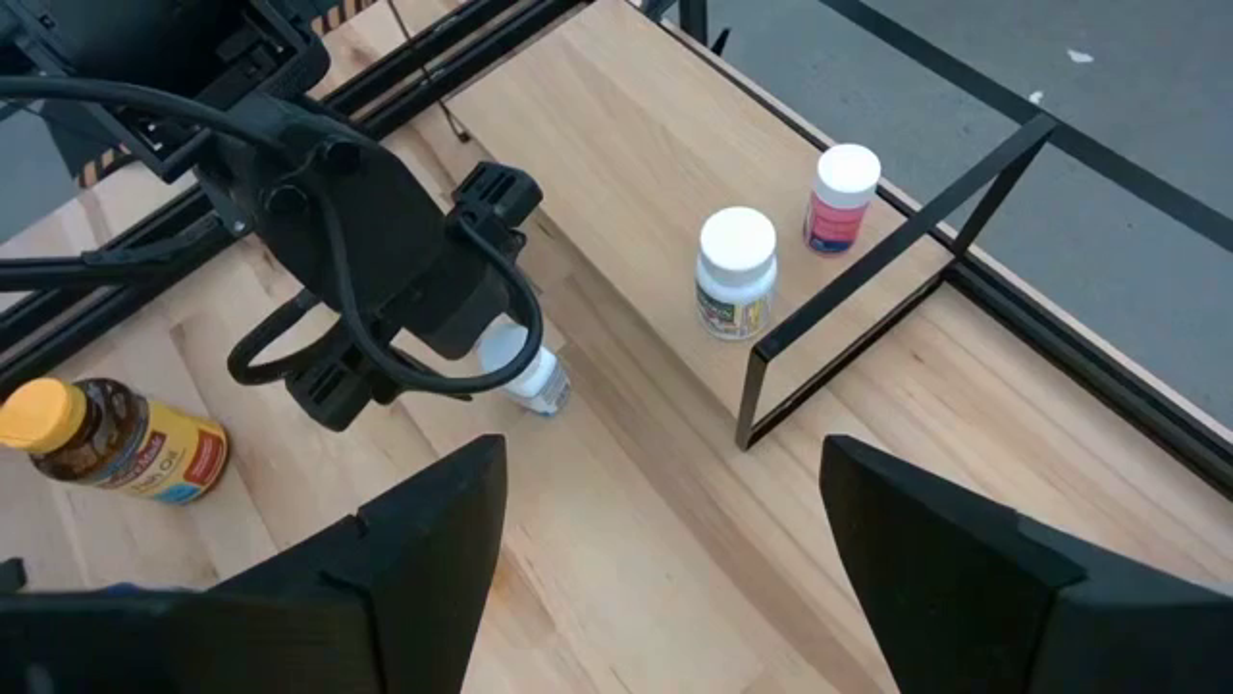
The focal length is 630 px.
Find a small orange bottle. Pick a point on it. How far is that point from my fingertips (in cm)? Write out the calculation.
Where the fingertips would meet: at (671, 458), depth ≈ 10.9 cm
Small orange bottle: at (104, 440), depth ≈ 41.1 cm
Forward = object depth - fingertip depth = 41.1 - 10.9 = 30.2 cm
Right of the fingertips ≈ -34.6 cm
Down from the fingertips ≈ 4.1 cm
Straight-line distance = √(forward² + right² + down²) = √(30.2² + (-34.6)² + 4.1²) = 46.1 cm
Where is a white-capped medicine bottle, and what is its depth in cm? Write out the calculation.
Pixel: (738, 268)
Opposite edges: (696, 272), (777, 272)
Apparent span = 777 - 696 = 81 px
True span ≈ 4.8 cm
Distance = focal length · true span / apparent span = 630 · 4.8 / 81 = 37.3 cm
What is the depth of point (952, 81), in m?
1.59
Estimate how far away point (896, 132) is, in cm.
155.6
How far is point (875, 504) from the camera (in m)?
0.09
